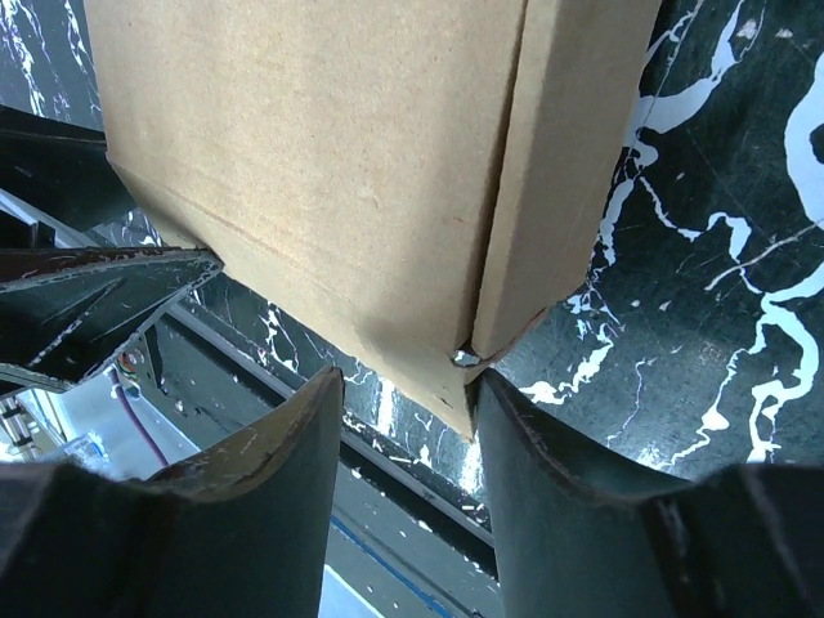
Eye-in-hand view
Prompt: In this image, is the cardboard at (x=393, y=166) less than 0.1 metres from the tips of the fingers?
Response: Yes

